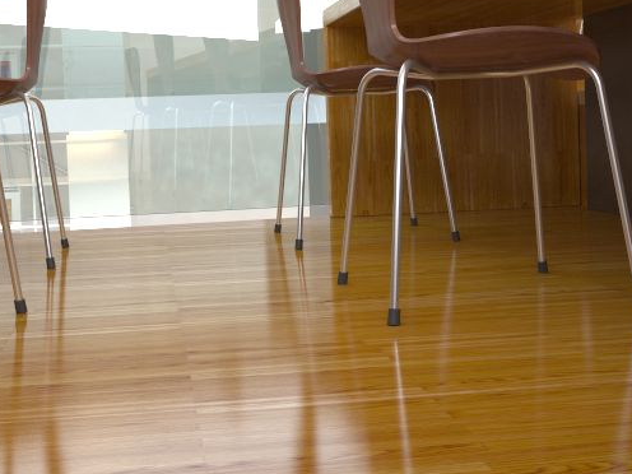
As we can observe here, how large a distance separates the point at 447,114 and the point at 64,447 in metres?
2.44

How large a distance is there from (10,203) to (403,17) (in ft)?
3.94

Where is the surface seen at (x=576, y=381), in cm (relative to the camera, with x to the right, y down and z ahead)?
(27, 15, 119)

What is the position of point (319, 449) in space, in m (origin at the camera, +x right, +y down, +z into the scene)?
(0.00, 0.18, 0.98)

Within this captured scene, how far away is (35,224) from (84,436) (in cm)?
813

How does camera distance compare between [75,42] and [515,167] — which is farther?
[515,167]

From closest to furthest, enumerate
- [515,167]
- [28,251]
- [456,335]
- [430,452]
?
[430,452], [456,335], [28,251], [515,167]

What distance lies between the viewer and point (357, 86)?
2592 mm

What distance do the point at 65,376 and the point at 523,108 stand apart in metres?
2.30

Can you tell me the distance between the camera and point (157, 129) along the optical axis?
3214 millimetres

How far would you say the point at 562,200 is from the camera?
340 centimetres

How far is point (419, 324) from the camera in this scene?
5.10 ft

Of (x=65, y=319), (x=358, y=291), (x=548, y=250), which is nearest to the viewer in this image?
(x=65, y=319)

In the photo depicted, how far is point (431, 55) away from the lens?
5.26 ft

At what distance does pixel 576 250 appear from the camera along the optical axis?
231cm

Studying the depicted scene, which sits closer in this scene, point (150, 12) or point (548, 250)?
point (548, 250)

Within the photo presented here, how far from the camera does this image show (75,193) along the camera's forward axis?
3179 millimetres

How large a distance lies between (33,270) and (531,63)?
44.1 inches

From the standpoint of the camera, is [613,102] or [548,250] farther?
[613,102]

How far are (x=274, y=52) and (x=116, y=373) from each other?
208 cm

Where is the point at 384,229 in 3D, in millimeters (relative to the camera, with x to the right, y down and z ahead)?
(174, -19, 2882)

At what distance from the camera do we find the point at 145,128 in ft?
10.5

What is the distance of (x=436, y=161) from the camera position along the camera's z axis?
3.33 meters
